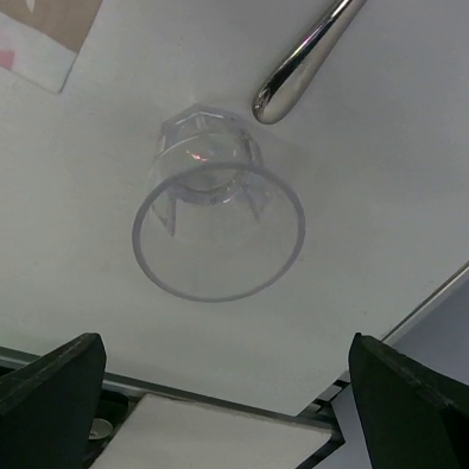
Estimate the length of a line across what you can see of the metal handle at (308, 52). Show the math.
Actual span ≈ 1.4 cm
Edges: (298, 44), (322, 63)
Span in pixels = sqrt((322 - 298)^2 + (63 - 44)^2) = 31 px
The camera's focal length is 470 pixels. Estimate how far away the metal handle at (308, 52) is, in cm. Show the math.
Distance from the camera = focal length * actual span / span in pixels = 470 * 1.4 / 31 = 21.2 cm
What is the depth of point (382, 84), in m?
0.212
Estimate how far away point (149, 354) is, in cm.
31.7
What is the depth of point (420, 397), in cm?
9.1
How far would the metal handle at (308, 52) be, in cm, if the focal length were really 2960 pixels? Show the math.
Distance from the camera = focal length * actual span / span in pixels = 2960 * 1.4 / 31 = 133.7 cm
